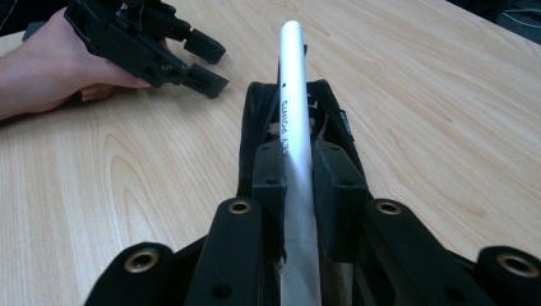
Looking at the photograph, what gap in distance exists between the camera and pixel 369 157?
239 millimetres

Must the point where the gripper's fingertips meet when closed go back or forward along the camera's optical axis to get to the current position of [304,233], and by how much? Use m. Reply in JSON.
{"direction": "back", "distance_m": 0.025}

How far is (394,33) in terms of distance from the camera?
35.1 cm

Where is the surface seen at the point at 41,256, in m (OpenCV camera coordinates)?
(-0.162, 0.074, 0.195)

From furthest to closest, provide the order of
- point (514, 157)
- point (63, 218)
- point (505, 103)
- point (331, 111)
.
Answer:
point (505, 103)
point (514, 157)
point (63, 218)
point (331, 111)

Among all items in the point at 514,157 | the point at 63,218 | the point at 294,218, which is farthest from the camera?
the point at 514,157

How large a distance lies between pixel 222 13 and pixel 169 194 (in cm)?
28.5

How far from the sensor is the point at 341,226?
0.249 ft

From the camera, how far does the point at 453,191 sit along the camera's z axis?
0.715 feet

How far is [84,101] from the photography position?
0.941 feet

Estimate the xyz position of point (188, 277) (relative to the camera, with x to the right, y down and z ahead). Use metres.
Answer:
(-0.019, 0.029, 0.065)

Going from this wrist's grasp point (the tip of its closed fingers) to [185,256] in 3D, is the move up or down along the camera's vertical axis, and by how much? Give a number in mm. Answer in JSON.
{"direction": "down", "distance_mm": 18}

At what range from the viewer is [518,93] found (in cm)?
28.2

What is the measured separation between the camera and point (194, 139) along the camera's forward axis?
0.255 metres

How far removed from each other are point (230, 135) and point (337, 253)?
191 millimetres

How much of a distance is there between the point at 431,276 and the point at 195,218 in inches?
7.18

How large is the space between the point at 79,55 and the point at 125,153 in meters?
0.095

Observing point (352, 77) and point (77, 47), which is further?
point (352, 77)

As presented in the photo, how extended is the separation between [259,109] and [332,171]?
0.109 meters

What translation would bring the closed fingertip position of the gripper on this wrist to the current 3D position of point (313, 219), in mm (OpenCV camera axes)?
(5, 16, -21)

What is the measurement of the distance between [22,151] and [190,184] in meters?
0.165

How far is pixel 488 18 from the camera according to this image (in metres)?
1.367

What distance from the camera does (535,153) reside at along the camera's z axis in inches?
9.38

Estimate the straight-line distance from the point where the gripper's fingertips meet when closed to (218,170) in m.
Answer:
0.132

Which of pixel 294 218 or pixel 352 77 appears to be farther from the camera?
pixel 352 77

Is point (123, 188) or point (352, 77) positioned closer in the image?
point (123, 188)

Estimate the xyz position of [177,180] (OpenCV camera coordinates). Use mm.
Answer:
(-76, 23, 229)
